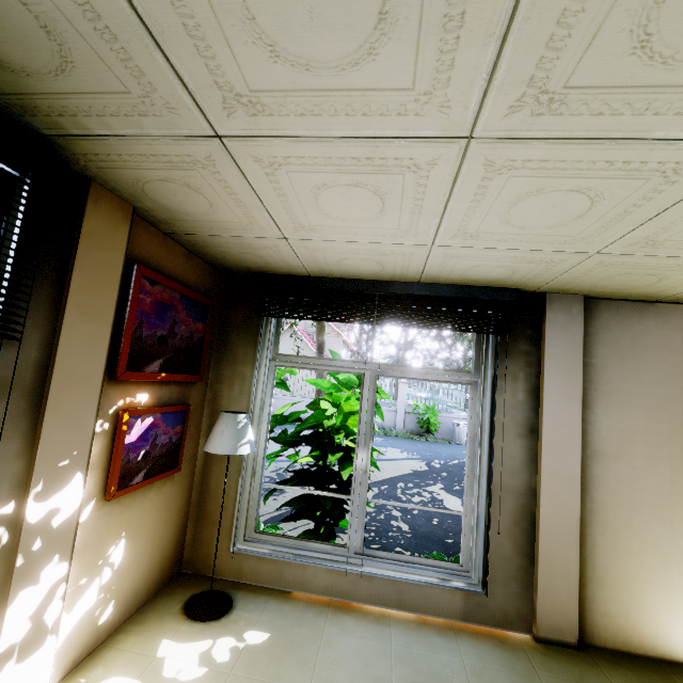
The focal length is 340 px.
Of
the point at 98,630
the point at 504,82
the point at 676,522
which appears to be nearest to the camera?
the point at 504,82

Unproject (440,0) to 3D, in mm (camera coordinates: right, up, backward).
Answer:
(243, 839, -840)

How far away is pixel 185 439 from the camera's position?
292 cm

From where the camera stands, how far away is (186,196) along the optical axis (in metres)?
1.94

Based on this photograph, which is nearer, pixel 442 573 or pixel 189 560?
pixel 442 573

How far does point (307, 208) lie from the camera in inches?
76.2

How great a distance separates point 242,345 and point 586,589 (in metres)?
3.55

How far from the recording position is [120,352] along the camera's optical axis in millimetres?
2113

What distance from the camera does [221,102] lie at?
4.04 ft

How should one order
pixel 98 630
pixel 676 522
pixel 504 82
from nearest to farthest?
pixel 504 82 < pixel 98 630 < pixel 676 522

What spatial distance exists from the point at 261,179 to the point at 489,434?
263 centimetres

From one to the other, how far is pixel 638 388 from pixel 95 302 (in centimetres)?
403

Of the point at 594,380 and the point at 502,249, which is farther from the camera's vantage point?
the point at 594,380

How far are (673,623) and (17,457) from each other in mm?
4506

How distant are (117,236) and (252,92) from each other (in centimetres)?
135

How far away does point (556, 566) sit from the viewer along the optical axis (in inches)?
107

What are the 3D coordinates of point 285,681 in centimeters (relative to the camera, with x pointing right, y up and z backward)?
(-34, -209, -210)

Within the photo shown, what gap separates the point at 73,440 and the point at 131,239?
49.0 inches

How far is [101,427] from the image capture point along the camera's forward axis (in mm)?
2090

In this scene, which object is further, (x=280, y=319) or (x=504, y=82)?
(x=280, y=319)

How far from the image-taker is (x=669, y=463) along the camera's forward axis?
109 inches

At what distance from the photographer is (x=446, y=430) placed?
15.8m

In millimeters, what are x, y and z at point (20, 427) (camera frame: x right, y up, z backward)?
(-1519, -407, -1617)
